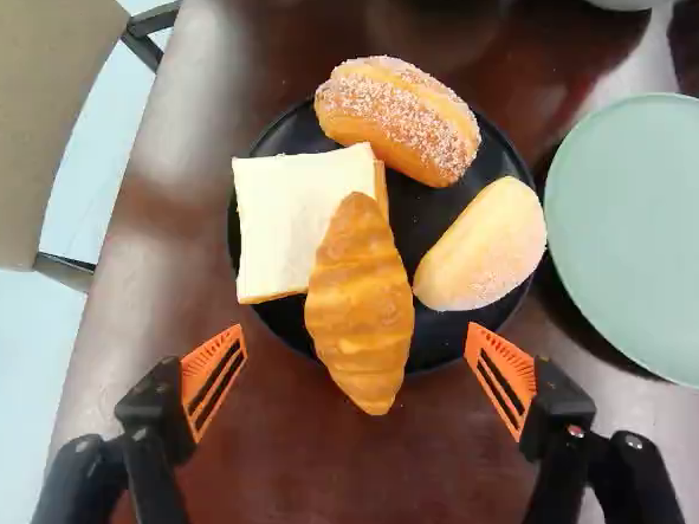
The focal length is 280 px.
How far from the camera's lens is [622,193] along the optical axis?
24.0 cm

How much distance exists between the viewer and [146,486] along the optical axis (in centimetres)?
8.6

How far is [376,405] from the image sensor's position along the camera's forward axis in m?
0.18

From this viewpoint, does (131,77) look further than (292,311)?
Yes

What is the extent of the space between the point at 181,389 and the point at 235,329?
2.10 inches

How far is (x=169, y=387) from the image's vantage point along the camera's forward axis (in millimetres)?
113

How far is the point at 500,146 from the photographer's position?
0.821ft

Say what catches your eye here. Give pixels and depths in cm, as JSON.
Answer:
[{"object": "black plate", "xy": [509, 161], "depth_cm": 24.7}, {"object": "pale bun", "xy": [486, 245], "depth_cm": 18.5}, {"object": "bread slice", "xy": [279, 221], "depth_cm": 21.1}, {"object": "empty plate", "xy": [646, 240], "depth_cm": 23.0}]

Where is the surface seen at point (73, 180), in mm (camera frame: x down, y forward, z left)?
(-329, 1146, 1112)

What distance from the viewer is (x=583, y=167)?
0.24 meters

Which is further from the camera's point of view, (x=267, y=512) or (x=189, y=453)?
(x=267, y=512)

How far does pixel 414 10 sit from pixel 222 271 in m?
0.33

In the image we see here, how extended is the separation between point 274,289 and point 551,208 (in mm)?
231

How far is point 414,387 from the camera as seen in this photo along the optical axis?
21.8cm

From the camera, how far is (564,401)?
10.6 centimetres

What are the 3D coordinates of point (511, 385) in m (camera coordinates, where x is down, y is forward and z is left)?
(0.057, 0.127, -0.075)

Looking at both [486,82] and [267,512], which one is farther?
[486,82]

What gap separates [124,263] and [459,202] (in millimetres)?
301
